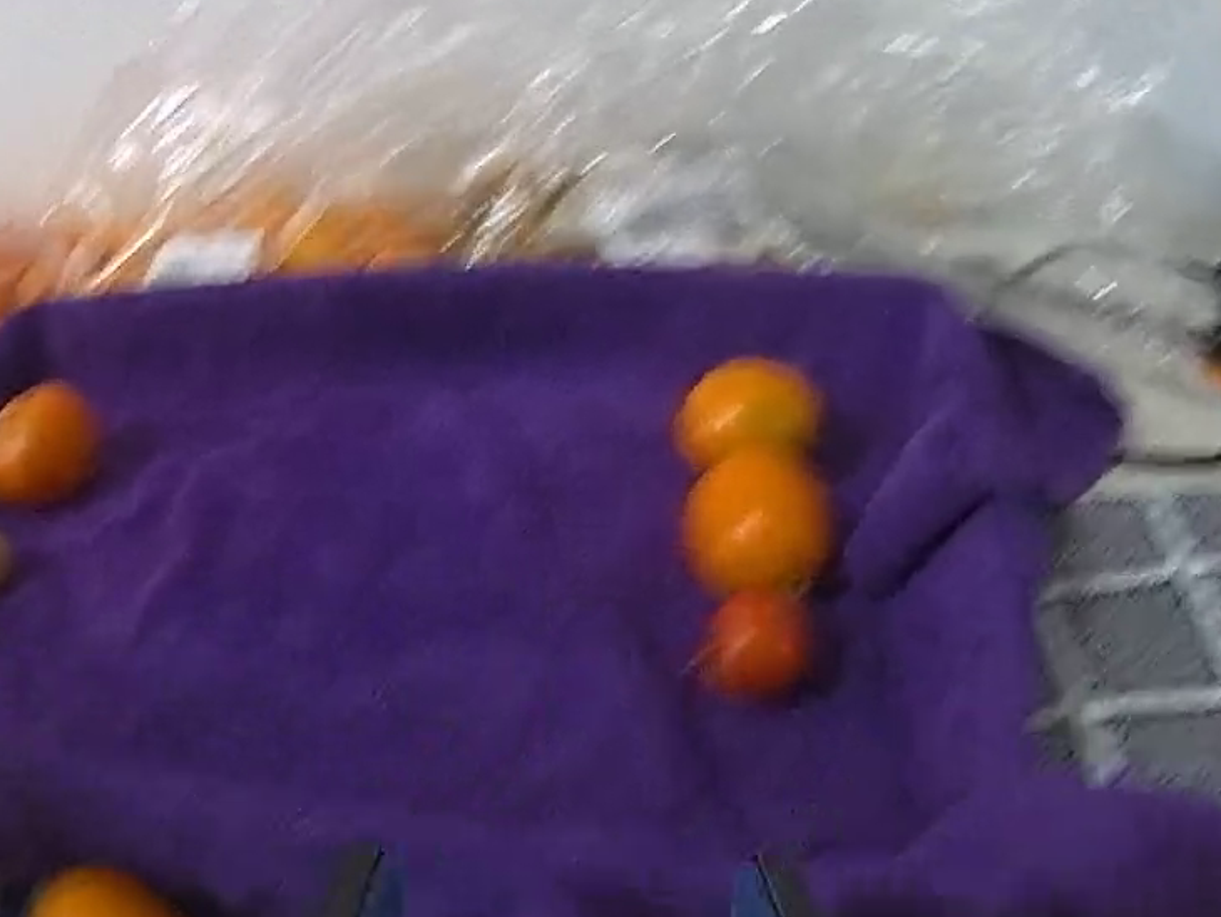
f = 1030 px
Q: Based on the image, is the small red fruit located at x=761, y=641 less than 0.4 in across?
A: no
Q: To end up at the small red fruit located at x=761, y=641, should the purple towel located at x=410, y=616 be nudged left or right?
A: right
